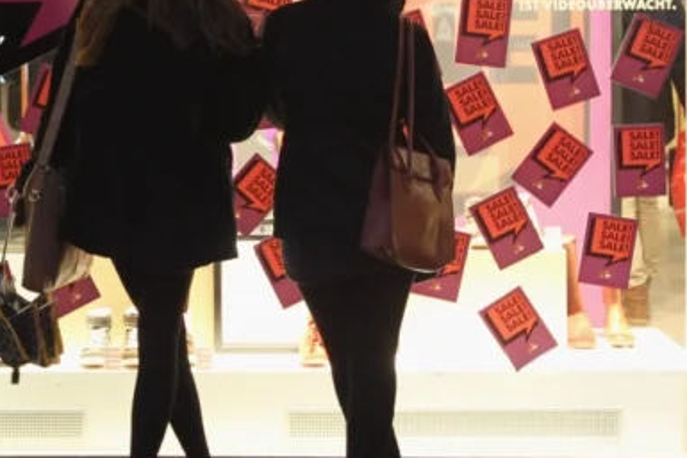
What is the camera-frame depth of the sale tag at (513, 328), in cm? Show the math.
Opposite edges: (498, 297), (538, 358)
True size across the view ≈ 21.8 cm
Size in the image = √((538 - 498)² + (358 - 297)²) = 73 px
Focal length ≈ 1410 px
Depth = focal length · true size / size in the image = 1410 · 21.8 / 73 = 421.1 cm
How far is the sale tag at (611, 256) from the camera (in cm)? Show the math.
Opposite edges: (614, 215), (602, 287)
True size across the view ≈ 21.5 cm
Size in the image = √((614 - 602)² + (287 - 215)²) = 73 px
Depth = focal length · true size / size in the image = 1410 · 21.5 / 73 = 415.3 cm
